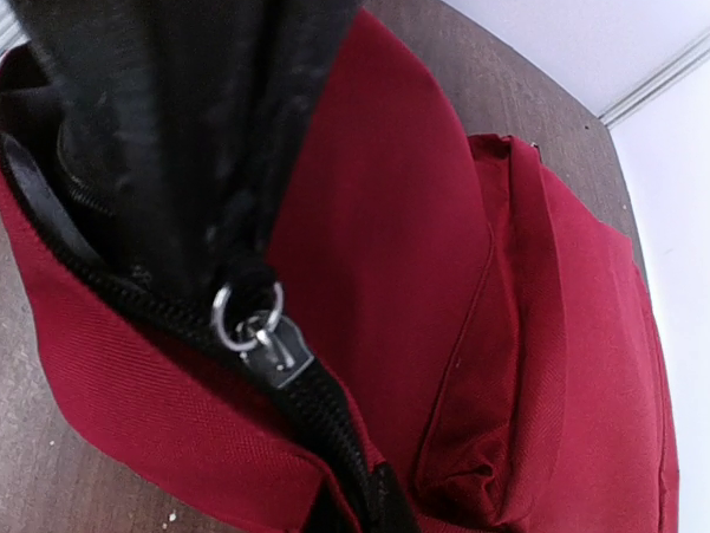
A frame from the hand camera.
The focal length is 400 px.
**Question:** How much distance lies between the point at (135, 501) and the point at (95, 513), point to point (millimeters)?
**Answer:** 22 mm.

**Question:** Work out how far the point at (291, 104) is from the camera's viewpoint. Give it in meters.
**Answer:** 0.040 m.

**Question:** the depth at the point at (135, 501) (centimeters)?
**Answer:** 15.0 cm.

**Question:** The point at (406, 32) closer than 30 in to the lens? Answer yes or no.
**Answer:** Yes.

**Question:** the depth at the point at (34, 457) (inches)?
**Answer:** 5.3 in.

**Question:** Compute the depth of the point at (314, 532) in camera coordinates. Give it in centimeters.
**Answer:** 6.2 cm.

